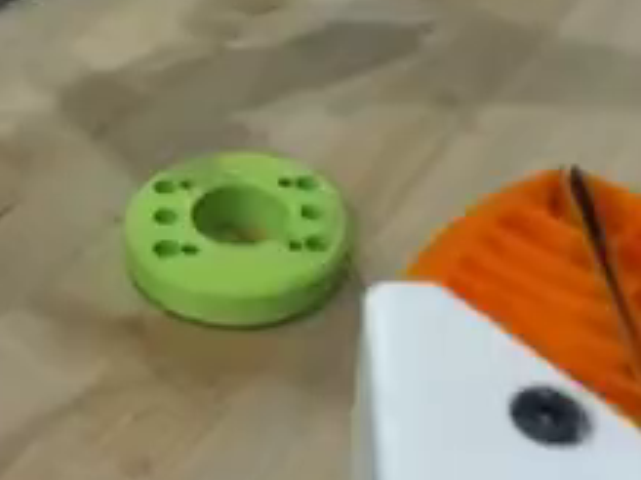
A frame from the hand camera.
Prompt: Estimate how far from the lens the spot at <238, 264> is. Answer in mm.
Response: 397 mm

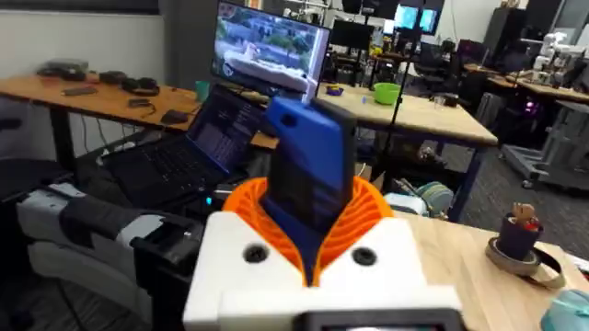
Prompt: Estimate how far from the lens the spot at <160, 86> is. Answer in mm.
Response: 2093 mm

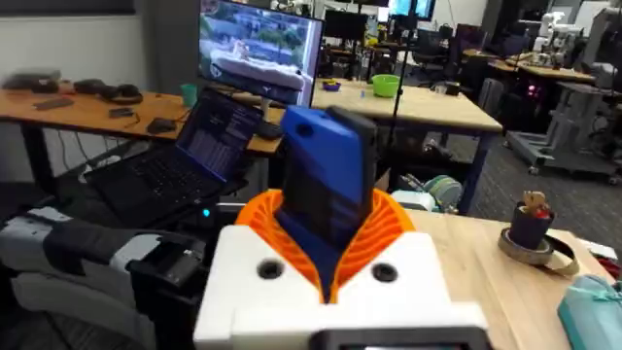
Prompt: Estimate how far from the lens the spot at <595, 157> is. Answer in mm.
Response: 3899 mm

